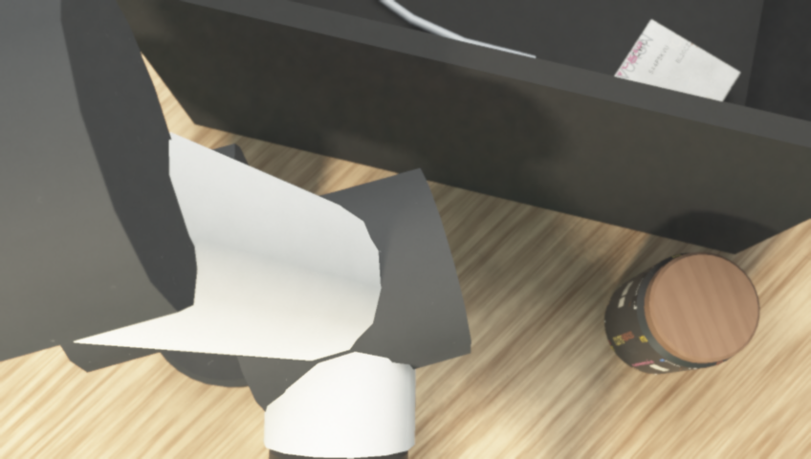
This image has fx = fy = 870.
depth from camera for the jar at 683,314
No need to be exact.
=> Around 20 inches
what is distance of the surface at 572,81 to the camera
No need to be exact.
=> Around 16 inches
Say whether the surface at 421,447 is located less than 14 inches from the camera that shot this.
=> No
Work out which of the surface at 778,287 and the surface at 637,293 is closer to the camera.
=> The surface at 637,293
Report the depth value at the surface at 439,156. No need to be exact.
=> Around 22 inches
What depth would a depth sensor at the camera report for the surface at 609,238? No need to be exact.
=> Around 24 inches
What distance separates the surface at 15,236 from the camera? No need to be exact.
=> Around 7 inches
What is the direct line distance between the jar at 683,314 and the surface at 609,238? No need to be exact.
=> Around 5 inches
